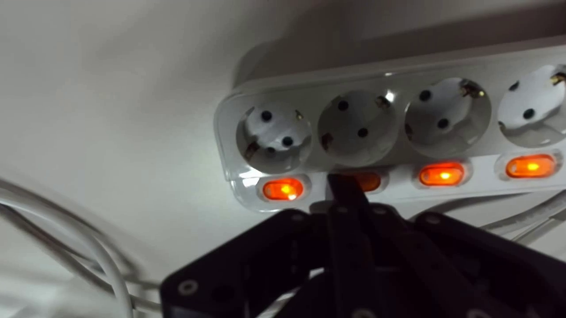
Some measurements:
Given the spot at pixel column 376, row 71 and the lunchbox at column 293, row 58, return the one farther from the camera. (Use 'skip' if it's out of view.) skip
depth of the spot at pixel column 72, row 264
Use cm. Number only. 24.0
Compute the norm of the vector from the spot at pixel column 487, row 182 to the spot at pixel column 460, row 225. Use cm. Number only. 6.9
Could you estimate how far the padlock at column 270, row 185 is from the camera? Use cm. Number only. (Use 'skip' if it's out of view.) skip
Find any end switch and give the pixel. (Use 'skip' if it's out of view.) column 283, row 189
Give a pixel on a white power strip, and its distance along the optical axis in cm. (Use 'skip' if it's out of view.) column 400, row 184, 17.3 cm
